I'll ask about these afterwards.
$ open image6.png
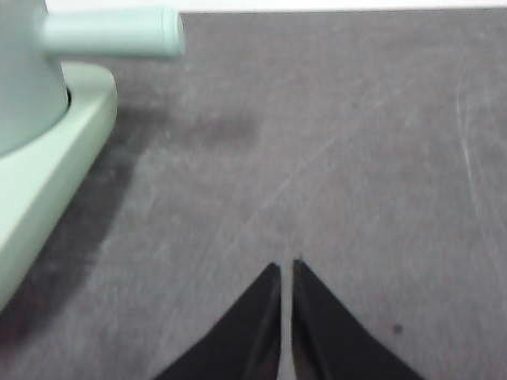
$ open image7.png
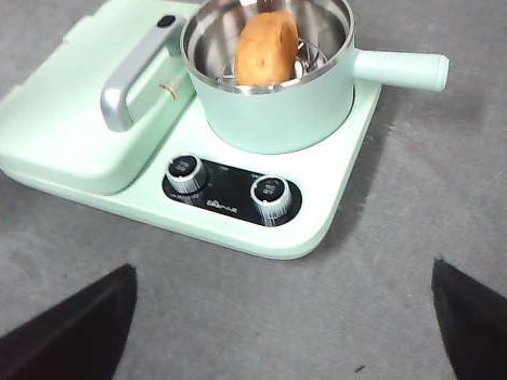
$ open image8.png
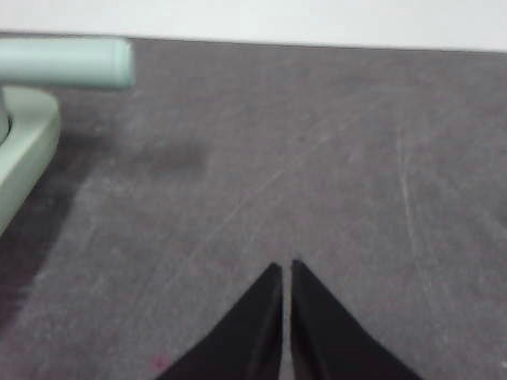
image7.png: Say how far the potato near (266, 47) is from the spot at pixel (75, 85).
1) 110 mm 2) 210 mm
2
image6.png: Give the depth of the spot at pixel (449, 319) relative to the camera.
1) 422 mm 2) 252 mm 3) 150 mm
2
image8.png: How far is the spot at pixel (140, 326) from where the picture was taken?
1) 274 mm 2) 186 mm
1
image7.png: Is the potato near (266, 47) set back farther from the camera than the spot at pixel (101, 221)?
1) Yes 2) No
2
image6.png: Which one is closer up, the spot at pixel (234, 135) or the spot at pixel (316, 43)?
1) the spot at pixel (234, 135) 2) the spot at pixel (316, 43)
1
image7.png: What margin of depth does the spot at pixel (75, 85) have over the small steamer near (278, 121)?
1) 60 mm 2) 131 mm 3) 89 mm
3
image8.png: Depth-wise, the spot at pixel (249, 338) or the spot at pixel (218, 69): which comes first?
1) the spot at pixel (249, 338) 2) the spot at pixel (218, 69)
1
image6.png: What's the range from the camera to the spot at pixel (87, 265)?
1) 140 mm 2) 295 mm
2
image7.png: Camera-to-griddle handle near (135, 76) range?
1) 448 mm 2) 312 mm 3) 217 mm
1
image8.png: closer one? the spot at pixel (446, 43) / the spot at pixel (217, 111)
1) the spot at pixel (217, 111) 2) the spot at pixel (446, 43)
1
